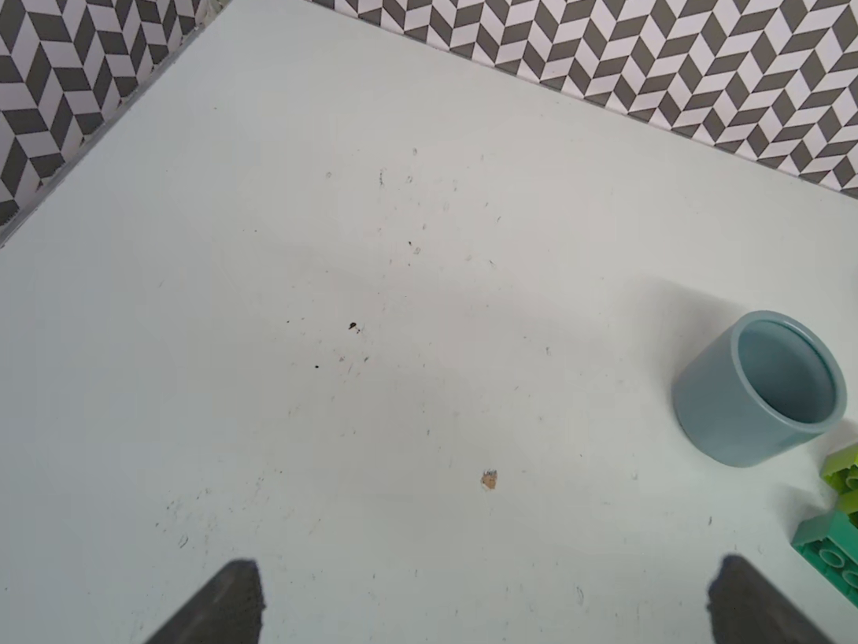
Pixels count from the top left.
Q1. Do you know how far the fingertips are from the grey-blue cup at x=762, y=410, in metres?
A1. 0.269 metres

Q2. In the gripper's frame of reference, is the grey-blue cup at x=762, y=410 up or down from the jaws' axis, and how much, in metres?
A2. down by 0.114 metres

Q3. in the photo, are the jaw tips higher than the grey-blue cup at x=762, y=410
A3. no

